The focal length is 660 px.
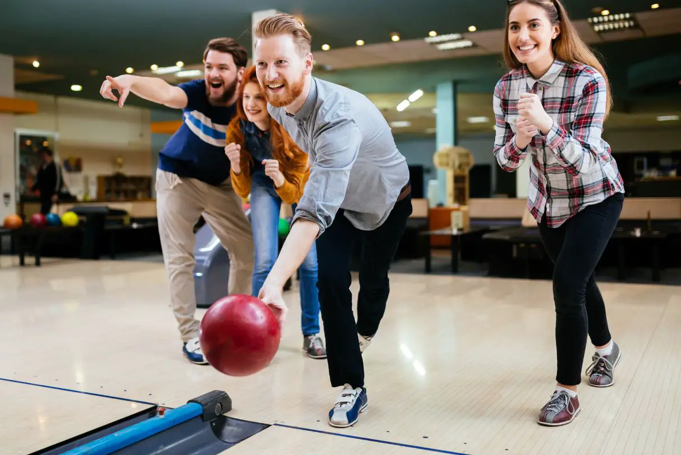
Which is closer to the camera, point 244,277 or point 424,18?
point 244,277

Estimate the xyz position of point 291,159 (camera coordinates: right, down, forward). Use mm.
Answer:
(-215, -297, 2913)

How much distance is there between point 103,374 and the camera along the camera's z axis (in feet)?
9.31

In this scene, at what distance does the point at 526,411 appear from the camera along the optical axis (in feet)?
7.51

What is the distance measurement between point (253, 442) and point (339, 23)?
7.56 meters

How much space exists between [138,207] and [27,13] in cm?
409

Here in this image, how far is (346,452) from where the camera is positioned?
1.92 meters

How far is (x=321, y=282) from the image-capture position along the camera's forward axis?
2162 mm

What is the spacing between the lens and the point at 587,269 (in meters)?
2.12

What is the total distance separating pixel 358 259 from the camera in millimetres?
7168

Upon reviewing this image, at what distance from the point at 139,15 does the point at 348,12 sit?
8.42 ft

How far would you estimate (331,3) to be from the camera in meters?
7.78

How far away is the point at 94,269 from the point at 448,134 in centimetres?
793

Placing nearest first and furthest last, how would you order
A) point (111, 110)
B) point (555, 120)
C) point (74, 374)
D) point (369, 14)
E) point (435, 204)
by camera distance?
point (555, 120)
point (74, 374)
point (369, 14)
point (435, 204)
point (111, 110)

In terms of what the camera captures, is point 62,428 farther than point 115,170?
No

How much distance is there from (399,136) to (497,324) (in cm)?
1880

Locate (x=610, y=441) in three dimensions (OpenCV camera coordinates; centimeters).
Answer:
(81, 64, 198)

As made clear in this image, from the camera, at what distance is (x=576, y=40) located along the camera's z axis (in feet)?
7.05

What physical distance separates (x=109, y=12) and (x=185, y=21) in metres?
0.94

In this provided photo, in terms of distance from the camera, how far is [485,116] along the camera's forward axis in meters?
17.7

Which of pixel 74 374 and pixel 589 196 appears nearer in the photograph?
pixel 589 196

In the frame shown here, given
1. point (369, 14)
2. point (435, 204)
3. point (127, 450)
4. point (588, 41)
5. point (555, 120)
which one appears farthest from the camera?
point (435, 204)

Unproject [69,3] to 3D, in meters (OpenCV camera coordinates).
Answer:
(-3.15, -2.60, 7.68)
